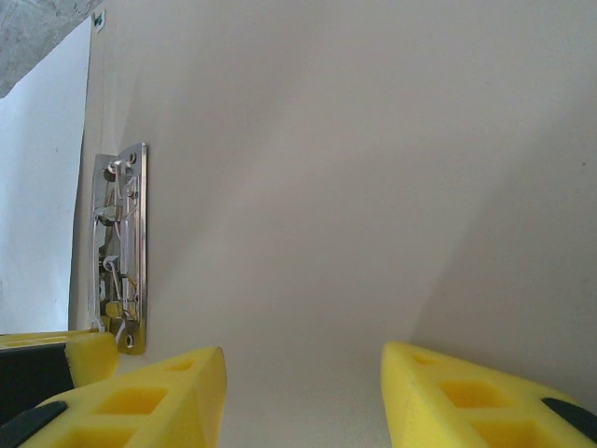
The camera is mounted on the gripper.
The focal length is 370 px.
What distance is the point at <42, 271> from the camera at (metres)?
approx. 0.25 metres
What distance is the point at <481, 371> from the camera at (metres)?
approx. 0.07 metres
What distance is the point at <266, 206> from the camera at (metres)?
approx. 0.13 metres
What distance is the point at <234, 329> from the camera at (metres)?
approx. 0.13 metres
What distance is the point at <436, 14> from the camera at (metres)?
approx. 0.10 metres
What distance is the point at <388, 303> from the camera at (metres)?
approx. 0.10 metres
